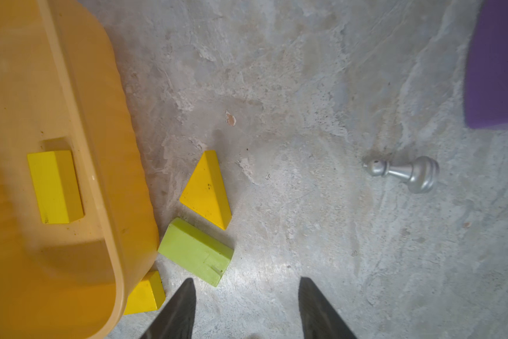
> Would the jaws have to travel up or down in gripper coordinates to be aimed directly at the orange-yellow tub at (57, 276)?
down
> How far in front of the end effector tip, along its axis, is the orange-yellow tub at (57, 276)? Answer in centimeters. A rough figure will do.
around 7 centimeters
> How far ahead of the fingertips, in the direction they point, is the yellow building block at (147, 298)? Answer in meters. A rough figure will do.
around 0.05 meters
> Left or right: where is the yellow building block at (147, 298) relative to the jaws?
left
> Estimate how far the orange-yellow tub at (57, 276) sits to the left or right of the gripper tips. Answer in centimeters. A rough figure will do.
19 centimeters left
